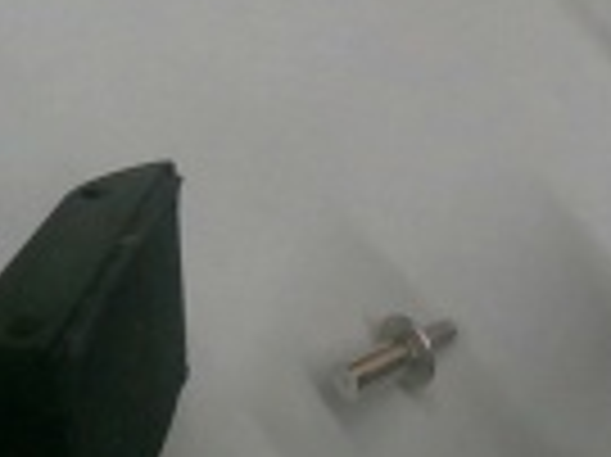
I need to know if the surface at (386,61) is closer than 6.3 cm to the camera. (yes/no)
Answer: No.
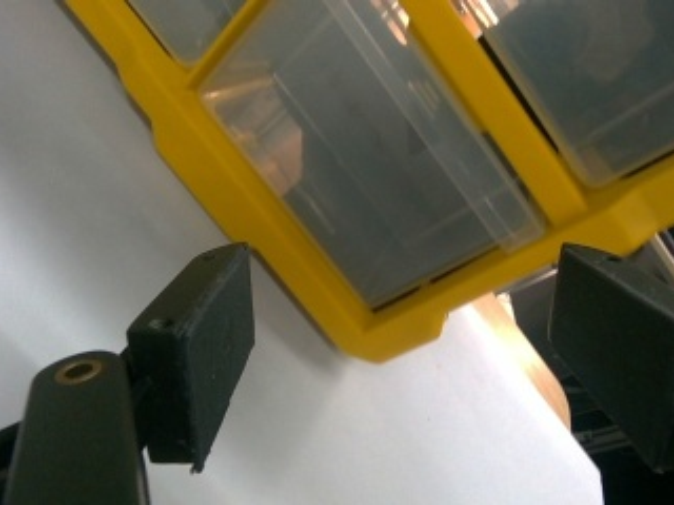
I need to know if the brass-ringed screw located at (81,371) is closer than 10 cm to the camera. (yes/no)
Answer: Yes.
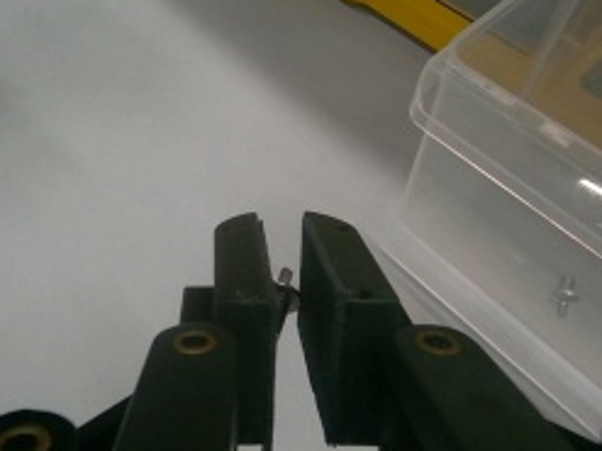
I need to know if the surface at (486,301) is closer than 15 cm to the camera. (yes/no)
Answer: No.
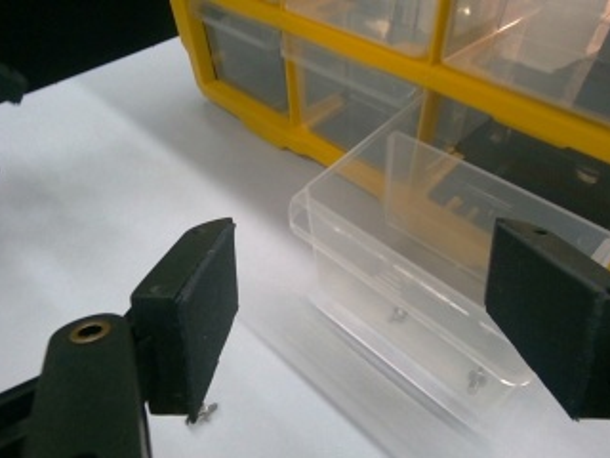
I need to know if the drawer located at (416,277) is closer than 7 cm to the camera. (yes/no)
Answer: No.
